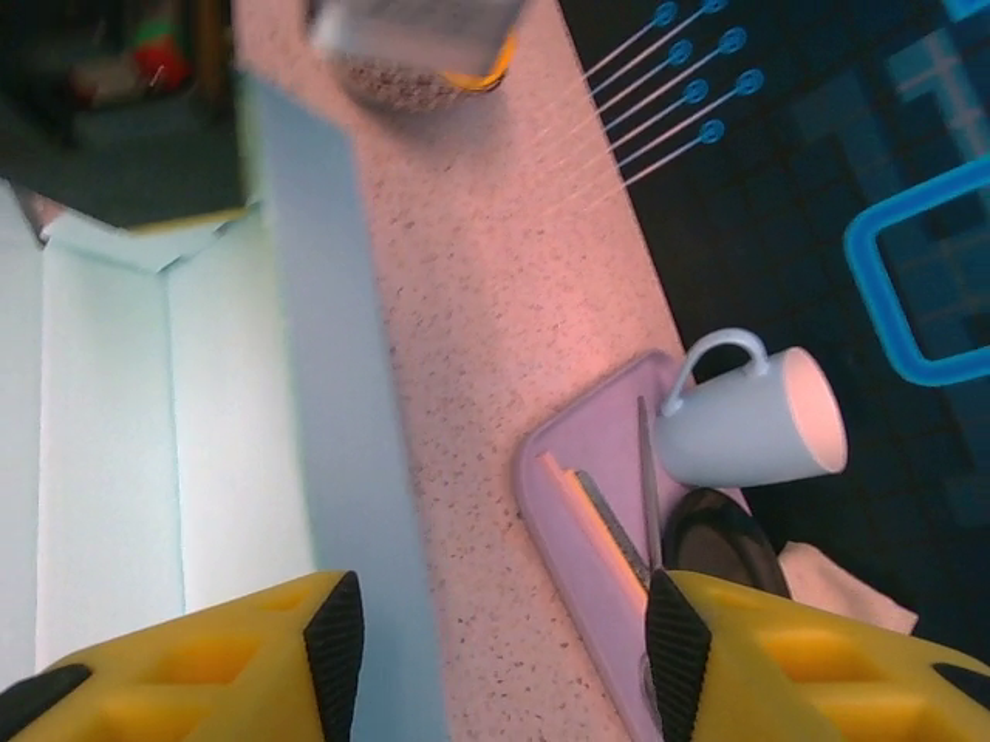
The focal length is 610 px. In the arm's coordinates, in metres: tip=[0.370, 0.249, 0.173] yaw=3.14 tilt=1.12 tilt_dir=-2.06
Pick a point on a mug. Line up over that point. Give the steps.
Mug: at (761, 424)
Where the gripper would land: (172, 641)
Error right in the image ≈ 0.286 m
Error up in the image ≈ 0.128 m
Image right, in the arm's axes = (cos(yaw), sin(yaw)) = (cos(3.14), sin(3.14)) = (-1.000, 0.002)
Image up, in the arm's axes = (-sin(yaw), cos(yaw)) = (-0.002, -1.000)
Move = error right · image right + error up · image up = 0.286 · (-1.000, 0.002) + 0.128 · (-0.002, -1.000) = (-0.286, -0.127) m
New position = tip + move = (0.370, 0.249) + (-0.286, -0.127) = (0.084, 0.122) m
Length of the move = √((-0.286)² + (-0.127)²) = 0.313 m
Lined up before the move (within 0.02 m)? 0.313 ≥ 0.02, so no
